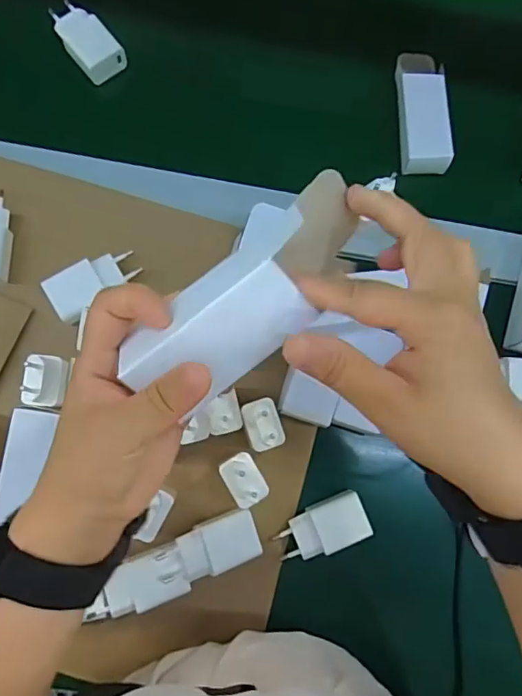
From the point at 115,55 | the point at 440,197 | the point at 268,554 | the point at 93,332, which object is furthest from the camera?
the point at 440,197

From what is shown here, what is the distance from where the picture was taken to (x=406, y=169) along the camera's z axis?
0.523 metres

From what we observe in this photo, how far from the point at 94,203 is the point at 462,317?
431 millimetres

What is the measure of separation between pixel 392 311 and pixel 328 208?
0.072 meters

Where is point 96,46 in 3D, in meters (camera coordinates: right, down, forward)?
(-0.152, -0.280, 0.499)

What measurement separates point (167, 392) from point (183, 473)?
0.238 metres

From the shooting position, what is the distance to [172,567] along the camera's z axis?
41.4cm

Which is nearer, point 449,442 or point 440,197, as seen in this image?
point 449,442

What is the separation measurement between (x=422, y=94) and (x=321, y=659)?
0.498 meters

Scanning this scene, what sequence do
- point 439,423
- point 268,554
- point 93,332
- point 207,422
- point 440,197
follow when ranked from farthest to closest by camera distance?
point 440,197, point 268,554, point 207,422, point 93,332, point 439,423

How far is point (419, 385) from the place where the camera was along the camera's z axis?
0.210 meters

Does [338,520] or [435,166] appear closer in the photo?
[338,520]

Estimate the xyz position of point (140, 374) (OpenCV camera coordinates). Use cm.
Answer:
(-5.4, 1.2, 24.1)

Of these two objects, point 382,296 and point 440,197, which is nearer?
point 382,296

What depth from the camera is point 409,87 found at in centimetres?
51.8

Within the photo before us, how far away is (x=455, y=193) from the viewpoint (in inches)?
21.93

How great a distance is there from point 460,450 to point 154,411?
0.424 ft

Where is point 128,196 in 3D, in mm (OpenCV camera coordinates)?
(-140, -160, 567)

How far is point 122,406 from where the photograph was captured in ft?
0.787

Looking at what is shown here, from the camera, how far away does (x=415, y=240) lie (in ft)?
0.776

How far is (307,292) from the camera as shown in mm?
232

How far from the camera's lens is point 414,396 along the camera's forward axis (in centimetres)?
21.0
